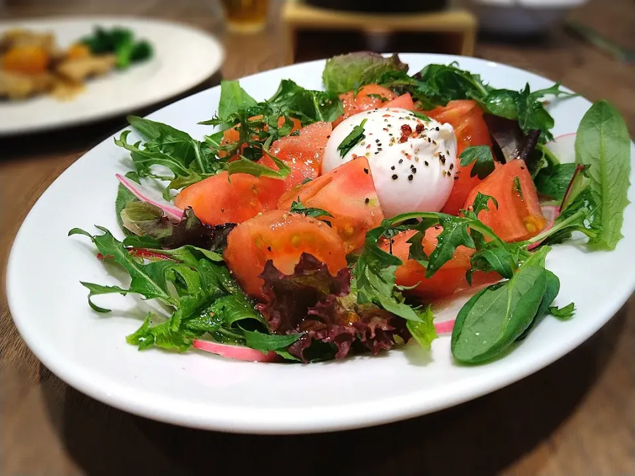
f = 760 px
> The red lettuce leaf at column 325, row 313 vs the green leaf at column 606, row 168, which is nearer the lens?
red lettuce leaf
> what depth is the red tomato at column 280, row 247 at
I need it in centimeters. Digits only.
32.2
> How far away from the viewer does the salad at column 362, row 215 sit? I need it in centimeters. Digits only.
35.1
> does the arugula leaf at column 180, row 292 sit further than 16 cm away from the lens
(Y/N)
Y
